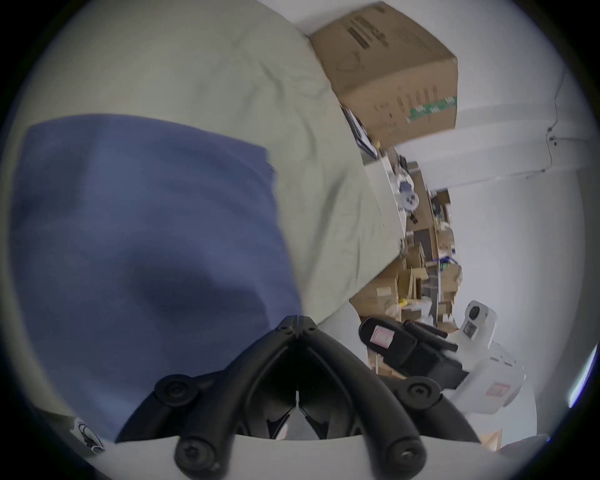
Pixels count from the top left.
The distance between the lens and the spot at pixel (320, 345) is 7.2 cm.
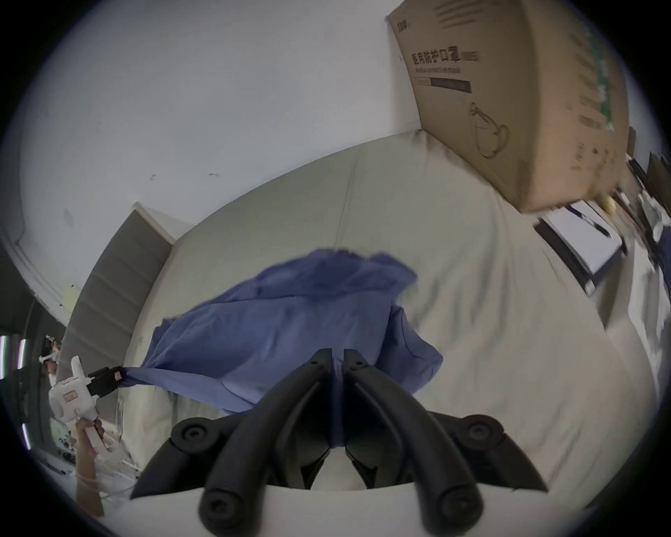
The distance between the lens and the spot at pixel (463, 130) is 35.6 cm.
